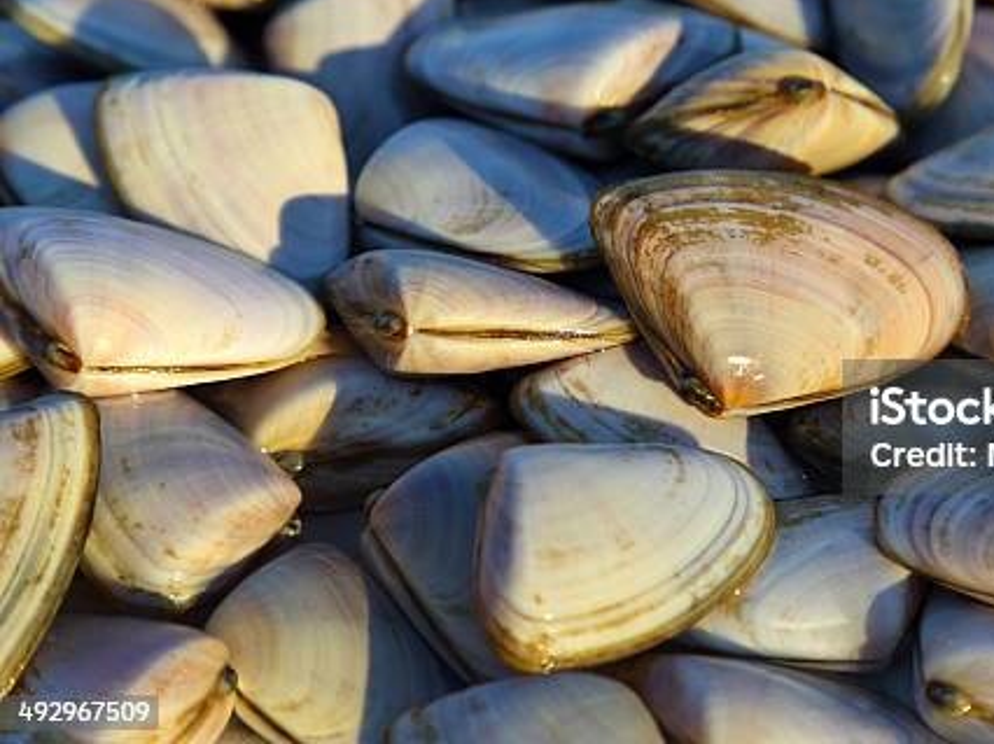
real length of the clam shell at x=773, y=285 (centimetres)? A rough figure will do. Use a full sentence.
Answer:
Judging from the image, the clam shell at x=773, y=285 is about 5cm long.
